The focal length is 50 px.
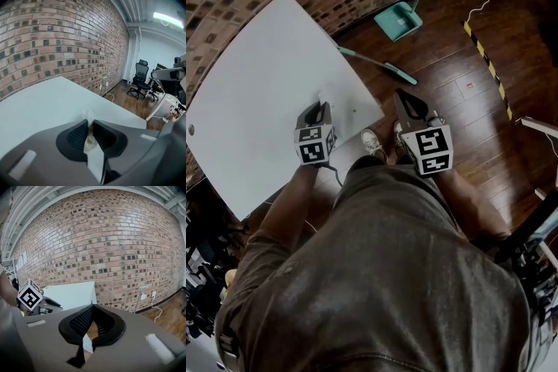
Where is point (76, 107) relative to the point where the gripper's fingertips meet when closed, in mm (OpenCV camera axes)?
(-56, -6, 62)

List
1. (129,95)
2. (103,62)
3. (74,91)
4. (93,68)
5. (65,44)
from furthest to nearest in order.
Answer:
(129,95)
(103,62)
(93,68)
(65,44)
(74,91)

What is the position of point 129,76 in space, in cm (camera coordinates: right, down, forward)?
(173.5, -76.7, 231.6)

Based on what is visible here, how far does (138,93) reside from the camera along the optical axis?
1.530 metres

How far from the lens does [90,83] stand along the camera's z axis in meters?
0.800

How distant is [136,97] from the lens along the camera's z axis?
5.125 ft

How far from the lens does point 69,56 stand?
415 mm

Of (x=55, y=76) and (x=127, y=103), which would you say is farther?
(x=127, y=103)

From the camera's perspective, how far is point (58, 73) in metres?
0.410

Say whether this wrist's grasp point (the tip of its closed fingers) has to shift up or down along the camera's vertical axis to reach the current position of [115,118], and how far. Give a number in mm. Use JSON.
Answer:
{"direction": "down", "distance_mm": 20}

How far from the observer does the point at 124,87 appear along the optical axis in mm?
2039

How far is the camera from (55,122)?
0.119 m

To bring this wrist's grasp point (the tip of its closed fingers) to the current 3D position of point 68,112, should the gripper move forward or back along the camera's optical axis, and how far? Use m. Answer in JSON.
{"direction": "forward", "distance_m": 0.043}

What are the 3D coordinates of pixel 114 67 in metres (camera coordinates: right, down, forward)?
(0.547, -0.633, 1.283)

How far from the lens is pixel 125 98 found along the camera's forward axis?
1.463 meters

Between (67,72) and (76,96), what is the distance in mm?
373

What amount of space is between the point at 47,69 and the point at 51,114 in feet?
1.251

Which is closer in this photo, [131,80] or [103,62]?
[103,62]

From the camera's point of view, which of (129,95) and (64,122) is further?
(129,95)

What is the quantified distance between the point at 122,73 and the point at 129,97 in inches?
50.77

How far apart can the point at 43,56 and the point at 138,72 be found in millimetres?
2268

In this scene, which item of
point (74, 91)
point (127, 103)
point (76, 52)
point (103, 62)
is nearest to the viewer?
point (74, 91)

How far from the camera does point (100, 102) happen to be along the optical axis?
19.3 cm

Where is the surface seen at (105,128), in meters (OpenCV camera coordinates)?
(0.019, 0.051, 0.071)

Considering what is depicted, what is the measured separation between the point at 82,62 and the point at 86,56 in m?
0.096

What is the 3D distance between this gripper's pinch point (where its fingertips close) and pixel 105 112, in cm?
6.2

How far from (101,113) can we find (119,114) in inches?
2.24
